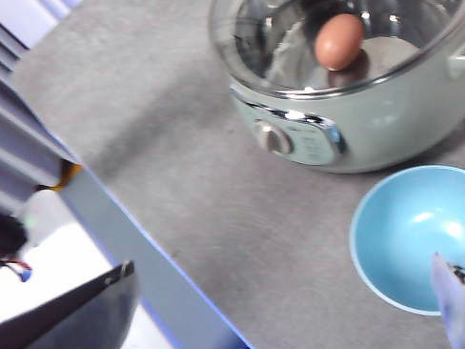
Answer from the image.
For alignment with the egg at pixel (339, 41), how should the TCP move sideways and vertically in the tool frame? Right 4.8 centimeters / up 5.7 centimeters.
How far forward is the egg at pixel (339, 41), measured from the fingertips along where the gripper points? 31.3 centimeters.
